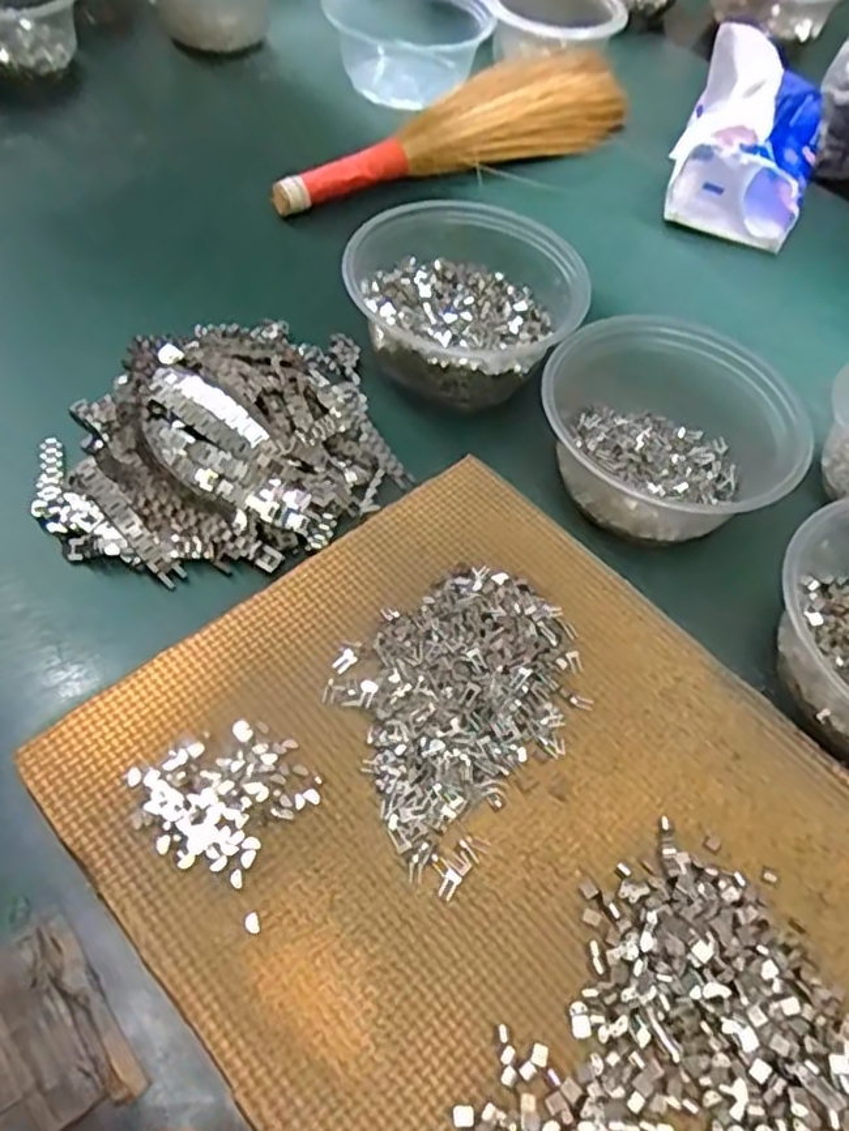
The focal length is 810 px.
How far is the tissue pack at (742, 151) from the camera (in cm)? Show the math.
Edges: (761, 30), (700, 233)
True span ≈ 15.9 cm
Span in pixels = √((761 - 700)² + (233 - 30)²) = 212 px
Distance = focal length × true span / span in pixels = 810 × 15.9 / 212 = 60.8 cm
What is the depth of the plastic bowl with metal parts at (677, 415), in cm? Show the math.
Edges: (548, 421), (811, 423)
True span ≈ 14.0 cm
Span in pixels = √((811 - 548)² + (423 - 421)²) = 263 px
Distance = focal length × true span / span in pixels = 810 × 14.0 / 263 = 43.1 cm
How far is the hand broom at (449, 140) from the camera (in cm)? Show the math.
Edges: (272, 186), (627, 109)
True span ≈ 27.6 cm
Span in pixels = √((627 - 272)² + (186 - 109)²) = 363 px
Distance = focal length × true span / span in pixels = 810 × 27.6 / 363 = 61.6 cm
